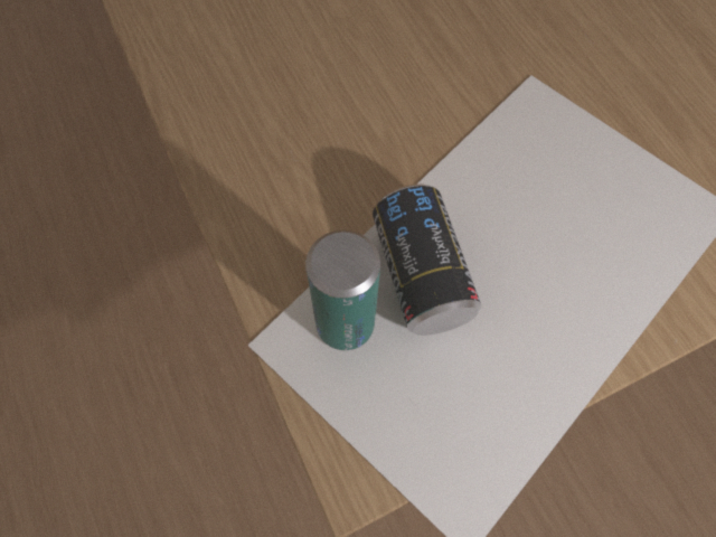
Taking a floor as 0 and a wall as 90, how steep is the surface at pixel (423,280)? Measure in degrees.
25
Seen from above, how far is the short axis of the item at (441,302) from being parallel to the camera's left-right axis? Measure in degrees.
16
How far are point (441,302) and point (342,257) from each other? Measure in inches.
4.1
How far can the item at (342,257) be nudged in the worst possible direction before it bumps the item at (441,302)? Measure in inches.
0.8
